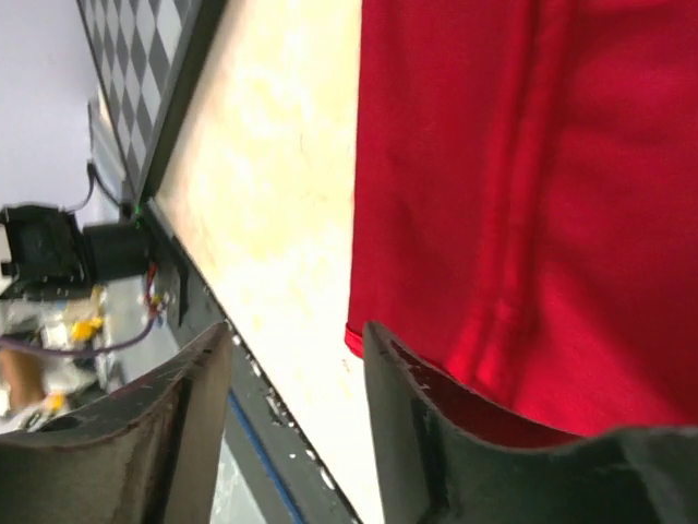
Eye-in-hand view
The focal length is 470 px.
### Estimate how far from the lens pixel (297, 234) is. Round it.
Roughly 10 inches.

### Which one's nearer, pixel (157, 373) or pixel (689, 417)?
That's pixel (157, 373).

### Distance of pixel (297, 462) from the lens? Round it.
Maybe 12 inches.

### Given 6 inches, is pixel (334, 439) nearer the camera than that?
No.

